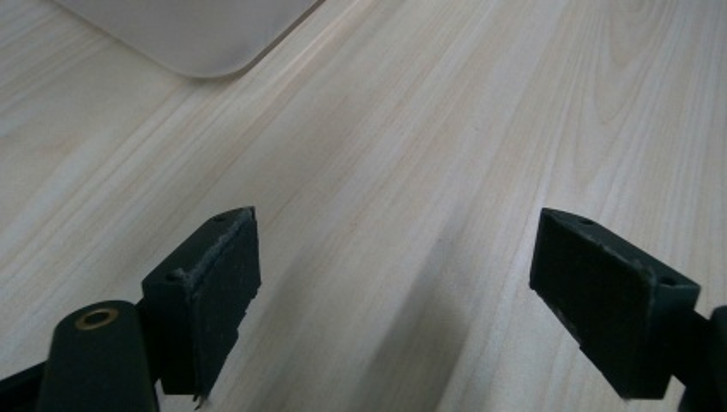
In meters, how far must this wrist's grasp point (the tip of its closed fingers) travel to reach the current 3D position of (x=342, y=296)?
0.029

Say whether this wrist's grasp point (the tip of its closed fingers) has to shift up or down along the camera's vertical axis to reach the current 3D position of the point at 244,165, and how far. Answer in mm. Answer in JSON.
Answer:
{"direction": "up", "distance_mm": 22}

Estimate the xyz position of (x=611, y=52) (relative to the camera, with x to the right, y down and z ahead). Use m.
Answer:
(0.130, -0.081, 0.193)

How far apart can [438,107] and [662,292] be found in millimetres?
117

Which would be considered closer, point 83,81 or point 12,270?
point 12,270

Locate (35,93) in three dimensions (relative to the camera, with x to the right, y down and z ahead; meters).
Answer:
(-0.122, -0.042, 0.137)

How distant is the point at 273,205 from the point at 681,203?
169mm

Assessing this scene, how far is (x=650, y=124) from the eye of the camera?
175 mm

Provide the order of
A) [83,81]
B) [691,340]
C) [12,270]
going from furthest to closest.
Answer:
1. [83,81]
2. [12,270]
3. [691,340]

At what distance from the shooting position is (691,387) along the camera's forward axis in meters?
0.058

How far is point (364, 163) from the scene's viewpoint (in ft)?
0.473

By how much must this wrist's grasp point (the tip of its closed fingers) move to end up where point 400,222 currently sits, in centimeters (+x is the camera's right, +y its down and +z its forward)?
(0.4, -0.2, 2.2)

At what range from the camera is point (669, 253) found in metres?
0.146

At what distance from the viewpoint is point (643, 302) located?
6.2 centimetres

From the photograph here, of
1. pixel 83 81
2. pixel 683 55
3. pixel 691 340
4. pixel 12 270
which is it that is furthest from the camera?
pixel 683 55

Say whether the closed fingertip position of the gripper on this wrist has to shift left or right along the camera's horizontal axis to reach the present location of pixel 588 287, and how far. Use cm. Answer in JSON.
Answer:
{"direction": "right", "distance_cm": 3.6}

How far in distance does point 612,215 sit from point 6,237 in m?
0.215

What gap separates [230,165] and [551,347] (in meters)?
0.128

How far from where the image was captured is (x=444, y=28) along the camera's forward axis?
18.3 centimetres

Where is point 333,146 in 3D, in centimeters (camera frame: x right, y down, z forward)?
(-1.2, -2.3, 14.5)

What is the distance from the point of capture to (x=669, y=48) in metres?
0.201

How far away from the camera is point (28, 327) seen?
10.6 cm

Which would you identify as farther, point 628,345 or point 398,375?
point 398,375

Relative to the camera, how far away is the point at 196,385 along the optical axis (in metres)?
0.064

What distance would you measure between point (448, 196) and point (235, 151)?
8.2 cm

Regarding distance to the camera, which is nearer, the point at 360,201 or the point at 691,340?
the point at 691,340

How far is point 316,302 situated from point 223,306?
5.0 centimetres
